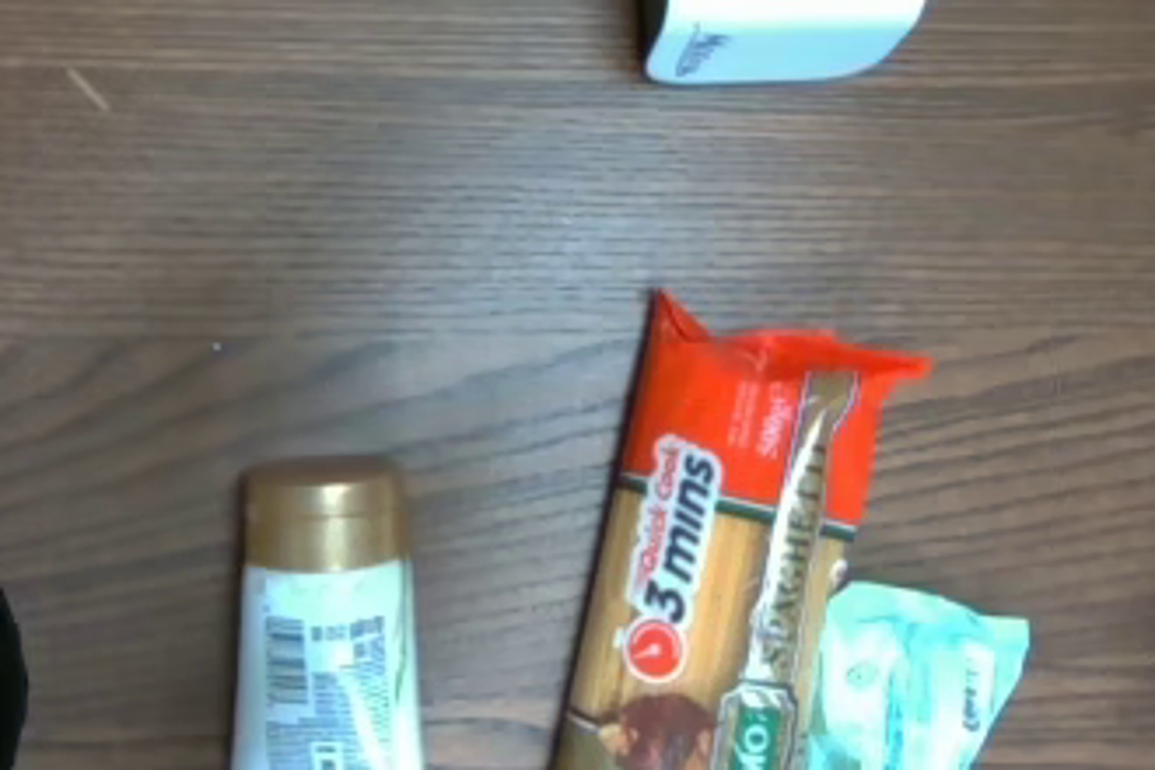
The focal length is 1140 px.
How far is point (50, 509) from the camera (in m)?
0.358
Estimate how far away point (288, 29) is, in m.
0.391
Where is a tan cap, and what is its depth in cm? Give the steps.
Position in the image: (327, 505)
Edges: (246, 516), (404, 516)
Size in the image = 404 - 246 = 158 px
Real size ~ 4.7 cm
Depth = focal length * real size / size in the image = 1140 * 4.7 / 158 = 33.9 cm
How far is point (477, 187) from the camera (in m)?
0.397
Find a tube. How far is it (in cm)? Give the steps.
Position in the image: (327, 747)
Edges: (239, 666), (414, 666)
Size in the image = 414 - 239 = 175 px
Real size ~ 5.1 cm
Depth = focal length * real size / size in the image = 1140 * 5.1 / 175 = 33.2 cm
